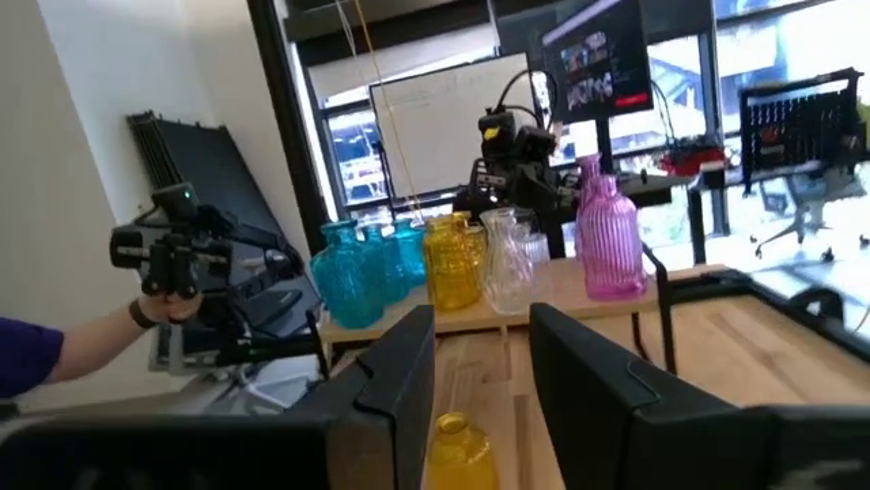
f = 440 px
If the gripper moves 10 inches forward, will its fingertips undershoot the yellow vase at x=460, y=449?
No.
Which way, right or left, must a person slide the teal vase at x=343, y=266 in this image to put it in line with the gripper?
right
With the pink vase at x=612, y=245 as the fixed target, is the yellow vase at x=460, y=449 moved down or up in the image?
up
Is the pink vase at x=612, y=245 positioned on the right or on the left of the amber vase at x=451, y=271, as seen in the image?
right
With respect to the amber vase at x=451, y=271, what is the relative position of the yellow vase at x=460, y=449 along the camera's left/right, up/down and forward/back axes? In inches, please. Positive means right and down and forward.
0.2, 6.0, -5.0
